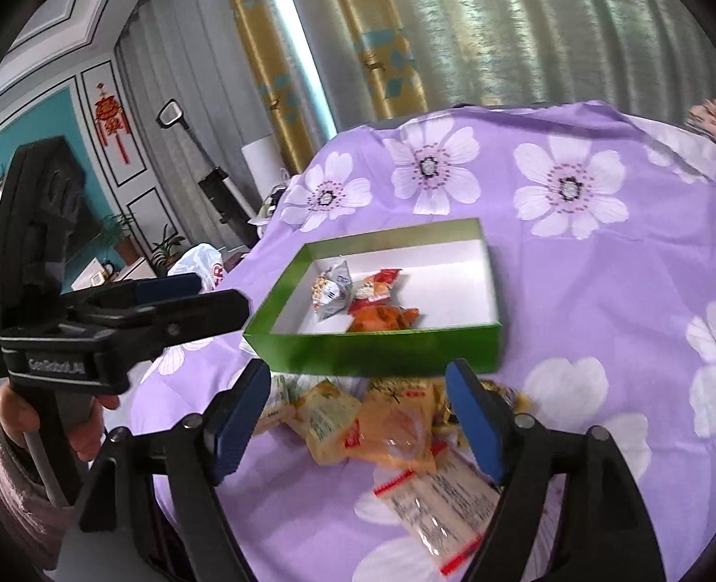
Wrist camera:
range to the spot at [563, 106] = 0.32 m.
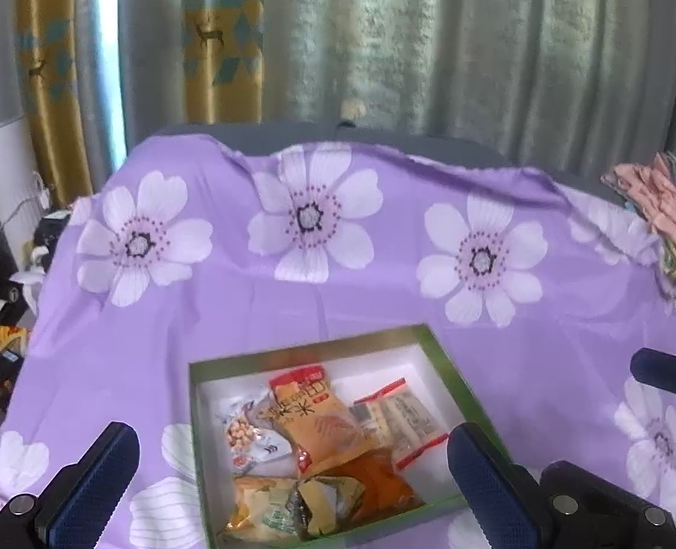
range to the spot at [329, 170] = 0.58 m.
